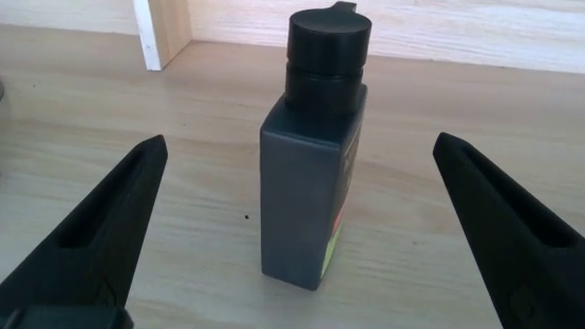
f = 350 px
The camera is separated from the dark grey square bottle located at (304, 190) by 0.138 meters.
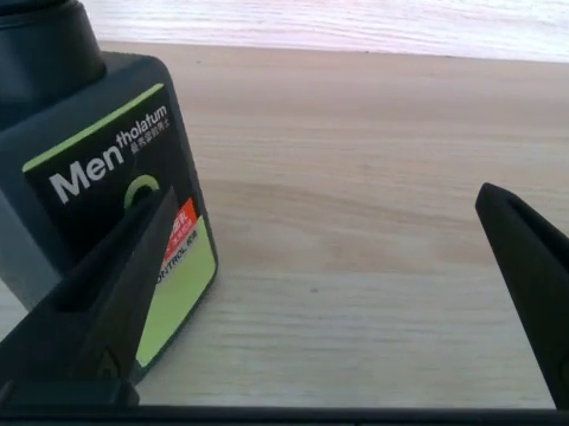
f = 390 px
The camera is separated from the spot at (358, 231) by 0.187 meters.
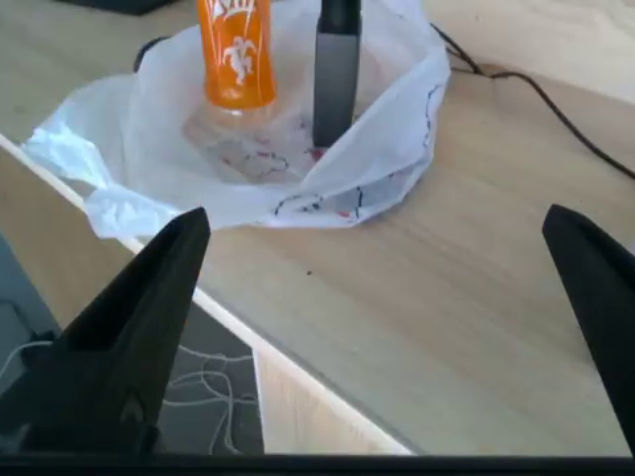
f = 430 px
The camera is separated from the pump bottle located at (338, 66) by 0.311 meters.
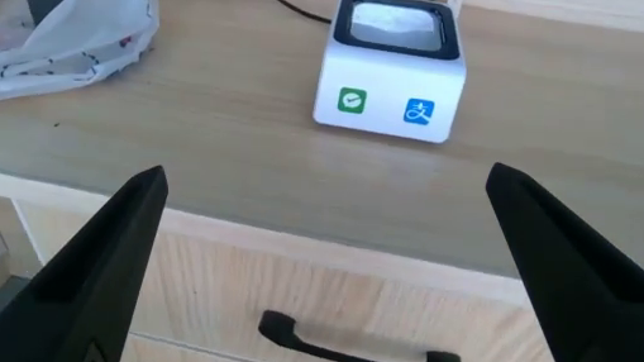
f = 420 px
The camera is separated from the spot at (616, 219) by 0.232 meters.
